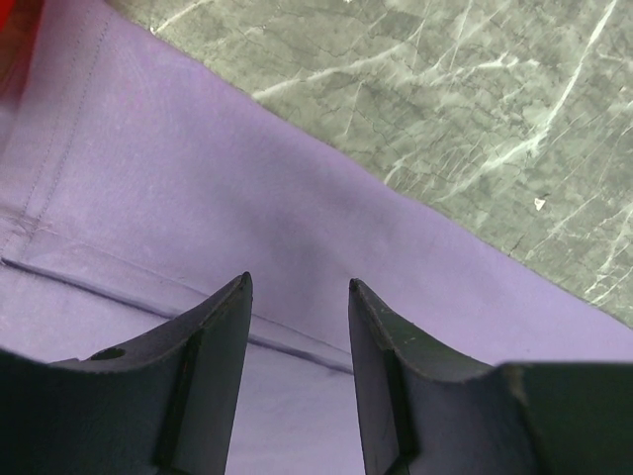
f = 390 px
Q: Could you estimate how far the cloth @ (199, 178) is from the camera in inches? Format: JSON
A: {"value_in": 7.2}
Q: Who is nearer to the camera, the point at (593, 297) or the point at (508, 102)? Format: JSON
A: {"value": "point at (508, 102)"}
Q: I'm checking: the point at (197, 291) further than 10 inches from the camera? Format: JSON
A: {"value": false}
Q: camera to the point at (380, 307) distance pls
Measure in inches. Format: JSON
A: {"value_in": 4.4}
Q: Depth difference? the point at (502, 235) vs. the point at (203, 50). Measure in inches. Format: JSON
A: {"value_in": 3.2}
Q: How far does the point at (594, 195) sit from the cloth @ (199, 178) in inches? Format: JSON
A: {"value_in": 10.4}
Q: What's the 3D distance the point at (203, 50) to the point at (197, 291) in inches? Format: JSON
A: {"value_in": 4.5}
